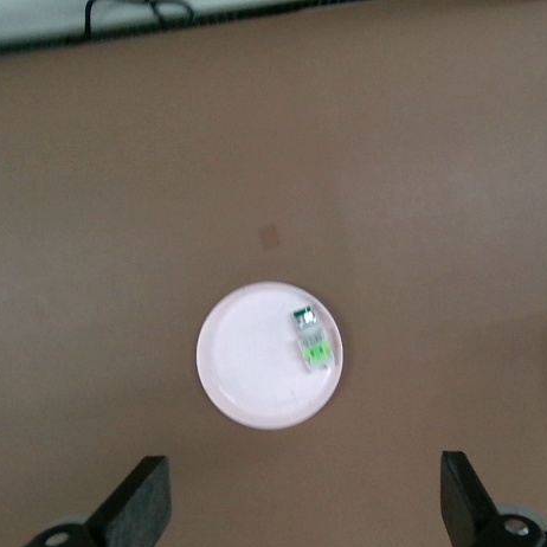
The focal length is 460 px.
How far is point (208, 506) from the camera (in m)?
0.596
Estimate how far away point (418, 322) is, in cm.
61.4
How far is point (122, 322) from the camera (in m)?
0.586
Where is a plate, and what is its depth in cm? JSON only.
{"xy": [256, 378], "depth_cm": 59.8}
